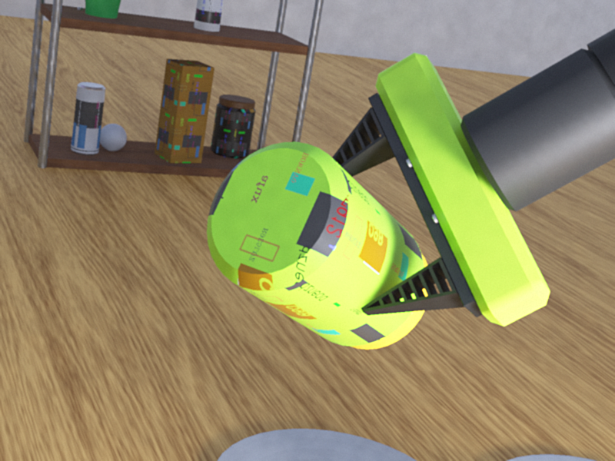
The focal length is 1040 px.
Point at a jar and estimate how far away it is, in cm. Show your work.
Position in the image: (312, 243)
Opposite edges: (269, 304), (372, 197)
Size in pixels = √((372 − 269)² + (304 − 197)²) = 149 px
Physical size ≈ 7.1 cm
Depth = focal length × physical size ÷ size in pixels = 1040 × 7.1 ÷ 149 = 49.6 cm
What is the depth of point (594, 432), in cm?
123.7
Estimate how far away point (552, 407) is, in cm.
128.6
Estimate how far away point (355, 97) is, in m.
3.34
